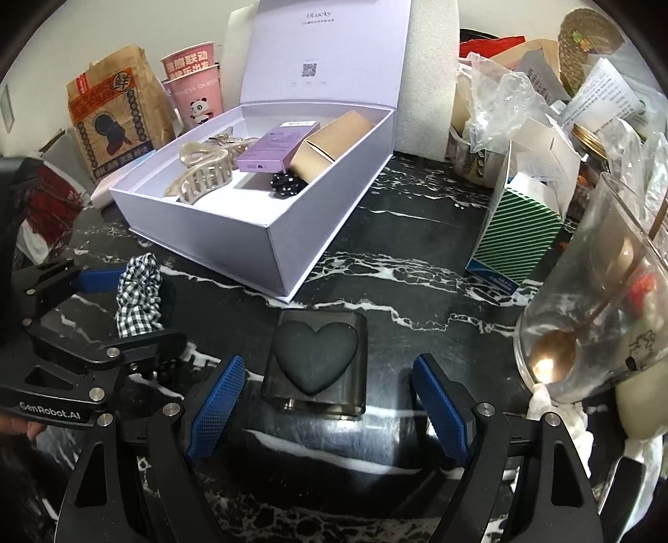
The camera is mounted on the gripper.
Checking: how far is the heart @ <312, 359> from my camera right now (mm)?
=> 99 mm.
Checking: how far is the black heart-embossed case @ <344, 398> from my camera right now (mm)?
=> 92 mm.
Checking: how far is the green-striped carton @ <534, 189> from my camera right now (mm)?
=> 105 mm.
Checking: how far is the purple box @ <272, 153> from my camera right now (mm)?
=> 203 mm.
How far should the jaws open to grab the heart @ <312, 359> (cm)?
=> My estimate is 3.1 cm.
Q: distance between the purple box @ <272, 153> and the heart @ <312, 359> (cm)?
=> Just about 18.4 cm.
